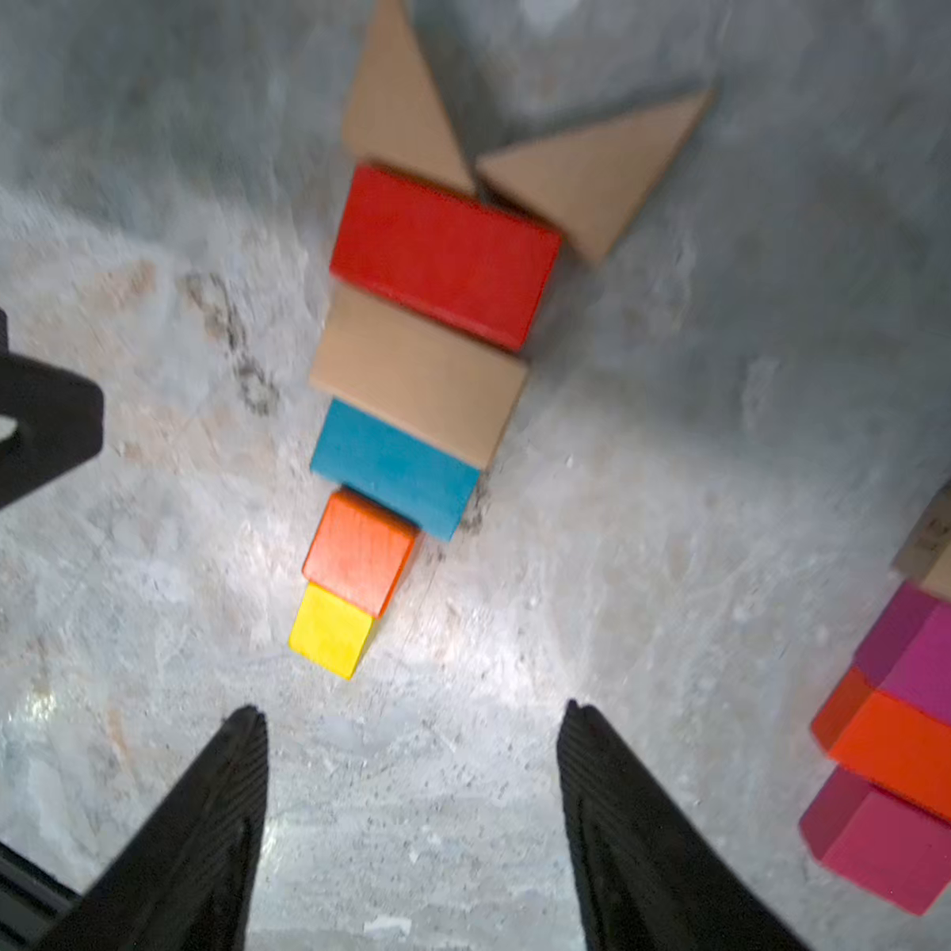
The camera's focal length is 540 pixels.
The maximum extent of the teal block at (368, 457) is roughly 1.9 in.
A grasp on the orange cube at (363, 543) requires a jaw opening of about 1.1 in.
From the image, the width of the yellow cube at (331, 632) is estimated at 1.0 in.
